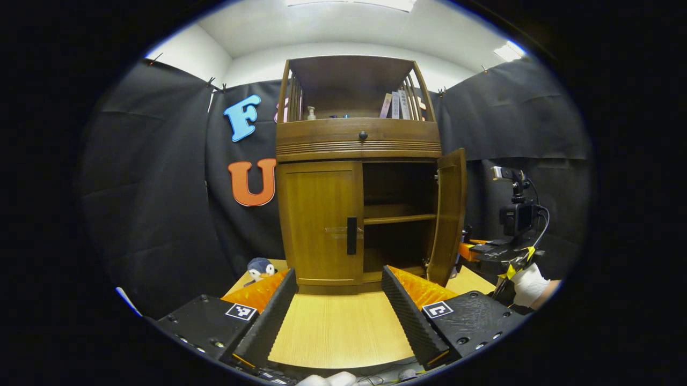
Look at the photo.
Prompt: Depth of the spot at x=369, y=75 from the viewer?
Response: 612 mm

Prompt: Determine whether the spot at x=429, y=292 or the spot at x=331, y=274 is closer to the camera.
Response: The spot at x=429, y=292

Prompt: From this vantage point, how far off is the spot at x=424, y=171?
Response: 614 mm

Prompt: Tell me the distance between the camera and the spot at x=294, y=227.
Response: 521 mm

Prompt: Tell me: the spot at x=267, y=221 or the spot at x=313, y=131, which is nearer the camera?
Response: The spot at x=313, y=131

